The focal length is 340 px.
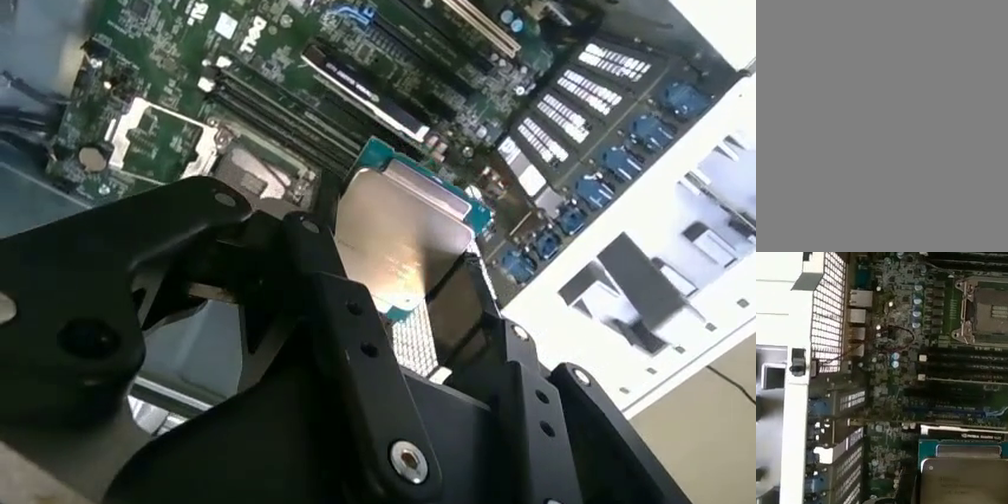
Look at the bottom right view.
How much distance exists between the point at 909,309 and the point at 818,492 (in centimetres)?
21.0

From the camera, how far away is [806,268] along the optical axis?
0.855 ft

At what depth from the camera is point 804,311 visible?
0.246m

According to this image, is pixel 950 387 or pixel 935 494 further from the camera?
pixel 950 387

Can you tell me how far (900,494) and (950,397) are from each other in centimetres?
25.6

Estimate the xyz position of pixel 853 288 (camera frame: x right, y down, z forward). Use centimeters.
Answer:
(-3.0, -9.9, 38.5)

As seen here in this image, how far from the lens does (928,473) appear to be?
15.4cm

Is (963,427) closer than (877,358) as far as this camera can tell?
Yes

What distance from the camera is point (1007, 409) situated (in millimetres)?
366

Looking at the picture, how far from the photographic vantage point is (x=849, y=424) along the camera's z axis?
0.332 metres

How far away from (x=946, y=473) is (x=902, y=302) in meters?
0.263

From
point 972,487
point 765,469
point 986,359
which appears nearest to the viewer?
point 972,487

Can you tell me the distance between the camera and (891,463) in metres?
0.392

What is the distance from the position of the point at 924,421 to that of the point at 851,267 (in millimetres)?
183

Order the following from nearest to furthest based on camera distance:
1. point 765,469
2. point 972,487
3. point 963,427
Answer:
point 972,487 < point 963,427 < point 765,469

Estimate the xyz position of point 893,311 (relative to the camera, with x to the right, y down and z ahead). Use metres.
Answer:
(0.013, -0.074, 0.384)

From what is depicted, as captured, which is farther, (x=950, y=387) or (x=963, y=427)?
(x=950, y=387)

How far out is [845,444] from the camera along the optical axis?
0.325 m

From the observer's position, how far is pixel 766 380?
398mm

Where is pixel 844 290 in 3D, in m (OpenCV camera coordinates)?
(-0.037, -0.088, 0.354)

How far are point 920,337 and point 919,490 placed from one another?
24.7 centimetres

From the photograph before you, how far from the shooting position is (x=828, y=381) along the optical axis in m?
0.319

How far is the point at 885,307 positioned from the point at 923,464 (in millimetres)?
257
